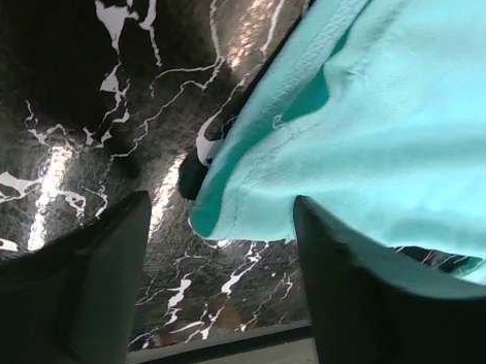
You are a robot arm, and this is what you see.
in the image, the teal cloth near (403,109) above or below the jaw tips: Above
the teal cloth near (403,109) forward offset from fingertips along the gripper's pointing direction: 44 mm
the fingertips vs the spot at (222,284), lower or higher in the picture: Higher
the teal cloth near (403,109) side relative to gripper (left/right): Right
